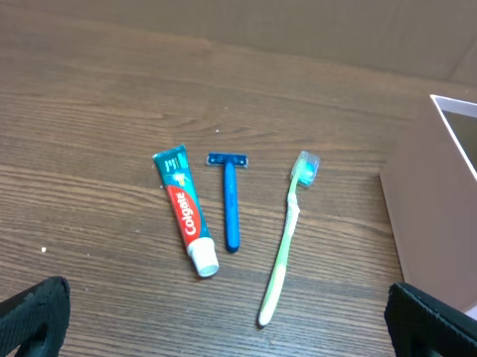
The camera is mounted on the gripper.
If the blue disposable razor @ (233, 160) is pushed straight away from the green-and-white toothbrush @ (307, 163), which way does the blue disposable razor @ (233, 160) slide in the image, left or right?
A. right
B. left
B.
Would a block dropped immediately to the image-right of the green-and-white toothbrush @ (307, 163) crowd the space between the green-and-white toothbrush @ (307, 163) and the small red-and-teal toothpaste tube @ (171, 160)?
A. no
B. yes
A.
